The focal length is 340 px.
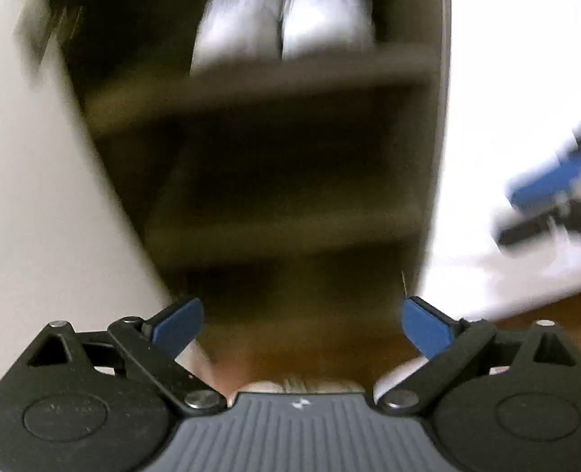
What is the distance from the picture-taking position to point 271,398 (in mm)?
62

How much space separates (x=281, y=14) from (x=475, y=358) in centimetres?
36.2

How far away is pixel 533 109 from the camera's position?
314 millimetres

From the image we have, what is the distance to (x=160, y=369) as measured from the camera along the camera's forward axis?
7.2 centimetres

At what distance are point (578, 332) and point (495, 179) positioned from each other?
47.5 cm

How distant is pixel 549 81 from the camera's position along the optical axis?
0.286m

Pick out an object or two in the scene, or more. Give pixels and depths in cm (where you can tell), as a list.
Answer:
- brown wooden floor (574, 333)
- dark open shoe cabinet (258, 76): 32.0 cm

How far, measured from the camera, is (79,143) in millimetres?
303

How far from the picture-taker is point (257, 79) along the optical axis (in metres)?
0.322

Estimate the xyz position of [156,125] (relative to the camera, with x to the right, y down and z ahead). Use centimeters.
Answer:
(-20.8, -16.7, 47.2)

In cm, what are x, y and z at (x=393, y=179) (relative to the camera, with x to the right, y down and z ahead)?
(14.9, -8.2, 47.2)

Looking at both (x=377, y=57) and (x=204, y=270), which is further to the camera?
(x=204, y=270)

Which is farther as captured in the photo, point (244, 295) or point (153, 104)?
point (244, 295)

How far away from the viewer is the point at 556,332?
2.88 inches

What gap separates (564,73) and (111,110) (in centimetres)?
54.8

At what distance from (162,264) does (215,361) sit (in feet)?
0.835

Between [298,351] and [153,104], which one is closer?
[153,104]

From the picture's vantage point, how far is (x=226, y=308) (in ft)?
1.826
